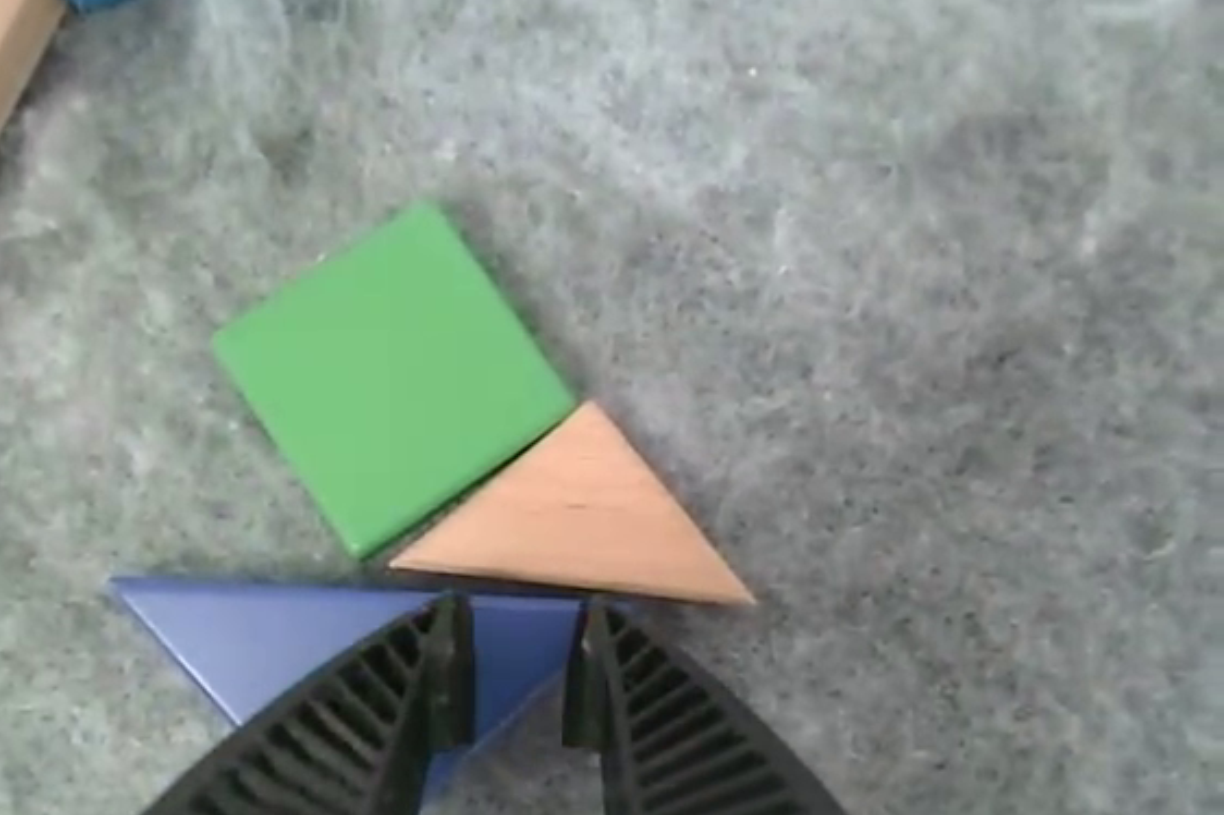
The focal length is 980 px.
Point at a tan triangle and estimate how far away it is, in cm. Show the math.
Pixel: (582, 519)
Edge pixels: (571, 586), (591, 402)
Span in pixels = √((591 - 571)² + (586 - 402)²) = 185 px
True span ≈ 2.5 cm
Distance from the camera = focal length · true span / span in pixels = 980 · 2.5 / 185 = 13.2 cm
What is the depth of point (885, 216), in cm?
14.4
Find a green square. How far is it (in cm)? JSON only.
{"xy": [390, 373], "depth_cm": 13.1}
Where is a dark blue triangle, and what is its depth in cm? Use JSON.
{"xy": [266, 635], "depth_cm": 12.7}
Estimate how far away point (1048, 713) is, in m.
0.140
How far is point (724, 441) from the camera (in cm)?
14.0
